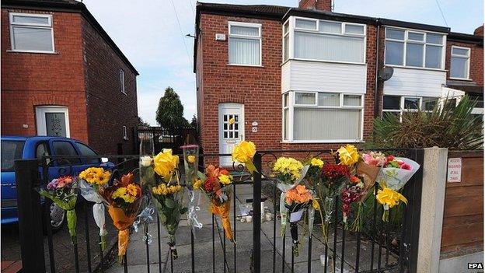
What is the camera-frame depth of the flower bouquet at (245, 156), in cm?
179.3
